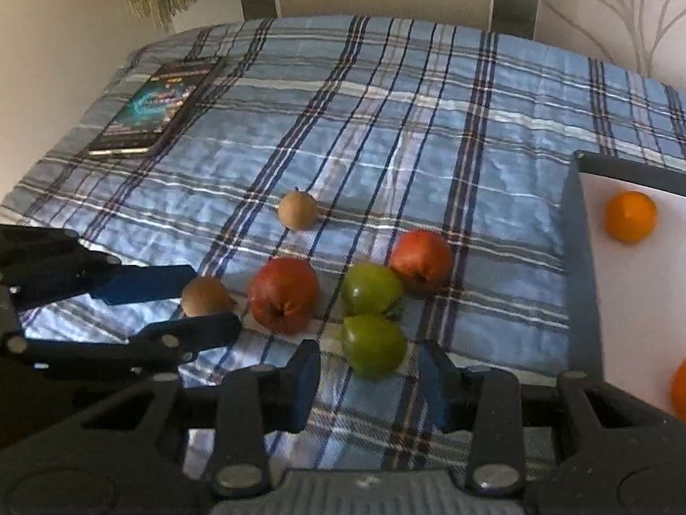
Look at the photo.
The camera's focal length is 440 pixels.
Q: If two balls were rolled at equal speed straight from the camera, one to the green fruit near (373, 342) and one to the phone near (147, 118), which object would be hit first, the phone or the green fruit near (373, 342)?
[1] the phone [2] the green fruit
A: [2]
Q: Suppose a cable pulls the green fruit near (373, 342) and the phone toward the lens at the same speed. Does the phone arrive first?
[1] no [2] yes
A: [1]
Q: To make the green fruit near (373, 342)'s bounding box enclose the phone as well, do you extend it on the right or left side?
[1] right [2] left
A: [2]
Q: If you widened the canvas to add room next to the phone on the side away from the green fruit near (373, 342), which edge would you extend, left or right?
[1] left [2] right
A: [1]
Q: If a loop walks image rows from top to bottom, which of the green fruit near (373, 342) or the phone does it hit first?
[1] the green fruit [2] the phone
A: [2]
